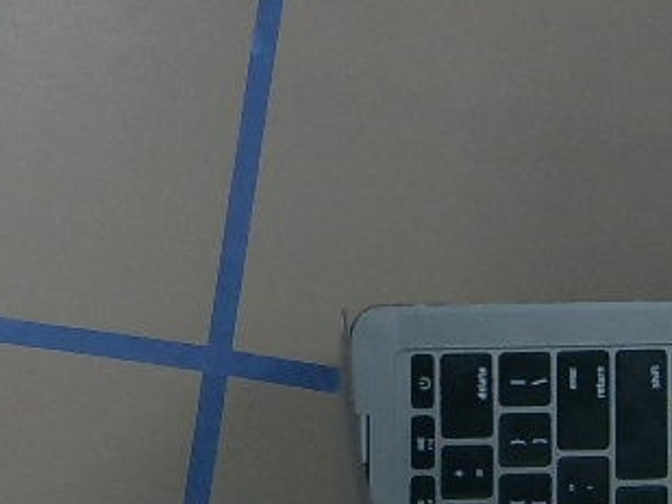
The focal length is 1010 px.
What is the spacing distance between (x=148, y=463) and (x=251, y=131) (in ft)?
0.45

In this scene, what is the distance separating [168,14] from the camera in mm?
405

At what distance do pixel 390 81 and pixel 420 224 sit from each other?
5.8 cm

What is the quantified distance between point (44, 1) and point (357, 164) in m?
0.15

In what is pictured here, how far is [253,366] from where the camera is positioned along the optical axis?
396mm

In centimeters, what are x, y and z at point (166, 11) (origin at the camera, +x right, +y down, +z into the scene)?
(-6.9, -9.8, 40.5)

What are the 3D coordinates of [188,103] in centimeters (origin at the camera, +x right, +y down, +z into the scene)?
(-6.0, -6.0, 40.3)

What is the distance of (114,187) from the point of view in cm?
40.4

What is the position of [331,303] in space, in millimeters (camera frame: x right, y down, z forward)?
(-2, 20, 394)

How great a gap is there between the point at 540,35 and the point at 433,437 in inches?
8.28

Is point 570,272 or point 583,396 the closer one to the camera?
point 583,396

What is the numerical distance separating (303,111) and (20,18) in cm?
12.6

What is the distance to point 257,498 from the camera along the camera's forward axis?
0.39 metres

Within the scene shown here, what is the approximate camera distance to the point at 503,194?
39.2 centimetres

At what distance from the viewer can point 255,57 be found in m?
0.40

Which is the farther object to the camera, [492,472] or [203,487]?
[203,487]

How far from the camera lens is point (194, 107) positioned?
403 mm

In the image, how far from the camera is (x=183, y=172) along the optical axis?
402mm

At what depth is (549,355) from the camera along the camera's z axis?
9.38 inches

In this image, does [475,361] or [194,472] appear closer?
[475,361]
